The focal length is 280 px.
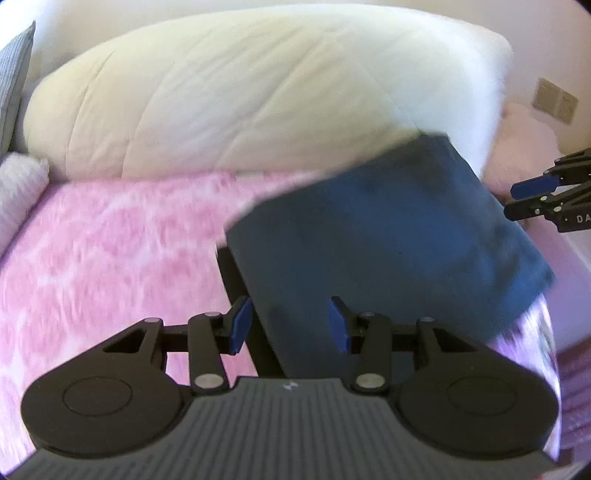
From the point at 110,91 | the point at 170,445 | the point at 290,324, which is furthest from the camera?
the point at 110,91

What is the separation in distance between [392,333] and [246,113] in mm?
341

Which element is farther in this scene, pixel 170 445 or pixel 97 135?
pixel 97 135

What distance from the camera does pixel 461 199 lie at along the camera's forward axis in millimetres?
264

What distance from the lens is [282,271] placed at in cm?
22.2

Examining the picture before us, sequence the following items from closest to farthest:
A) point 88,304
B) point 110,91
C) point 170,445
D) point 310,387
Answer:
point 170,445 → point 310,387 → point 88,304 → point 110,91

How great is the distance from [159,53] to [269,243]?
351 mm

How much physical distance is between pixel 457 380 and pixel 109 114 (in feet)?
1.73

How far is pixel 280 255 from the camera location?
22.7cm

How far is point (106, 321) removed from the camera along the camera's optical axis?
0.26m

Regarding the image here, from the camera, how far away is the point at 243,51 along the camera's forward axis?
30.9 centimetres

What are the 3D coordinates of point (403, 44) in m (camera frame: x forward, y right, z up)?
(0.290, 0.152, 0.265)

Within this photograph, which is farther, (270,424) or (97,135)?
(97,135)

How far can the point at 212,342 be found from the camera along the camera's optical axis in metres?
0.08

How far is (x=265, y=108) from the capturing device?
341 millimetres

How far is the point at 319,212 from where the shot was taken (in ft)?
0.79

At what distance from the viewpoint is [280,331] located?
8.01 inches

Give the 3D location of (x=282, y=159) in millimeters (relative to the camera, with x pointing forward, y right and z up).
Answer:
(389, -16, 111)

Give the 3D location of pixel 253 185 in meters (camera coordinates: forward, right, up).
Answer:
(0.390, -0.057, 0.074)

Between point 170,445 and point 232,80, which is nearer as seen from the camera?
point 170,445

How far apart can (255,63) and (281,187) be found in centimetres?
17.9

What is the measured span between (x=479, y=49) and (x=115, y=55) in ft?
1.98

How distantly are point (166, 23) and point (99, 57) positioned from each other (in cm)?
14.1
